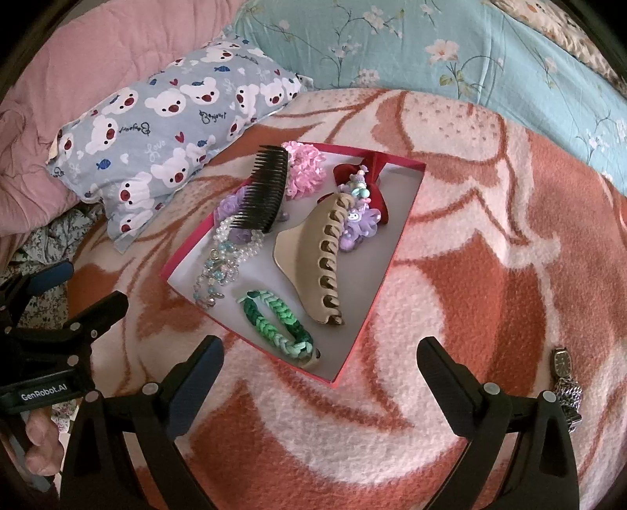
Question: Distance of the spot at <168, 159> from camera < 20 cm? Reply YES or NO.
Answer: NO

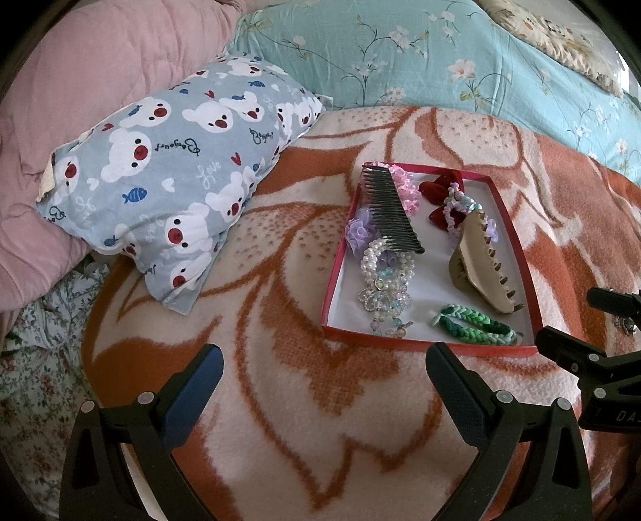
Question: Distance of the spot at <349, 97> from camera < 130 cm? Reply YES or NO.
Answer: YES

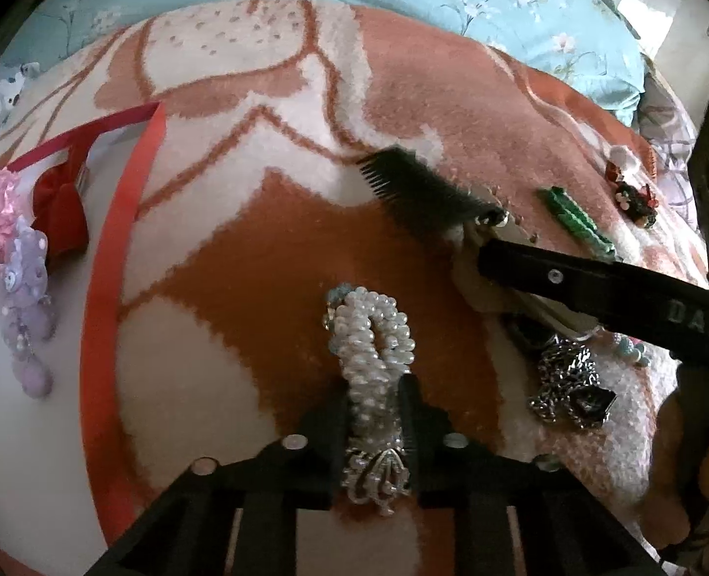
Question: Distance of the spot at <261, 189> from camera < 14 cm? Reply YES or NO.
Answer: NO

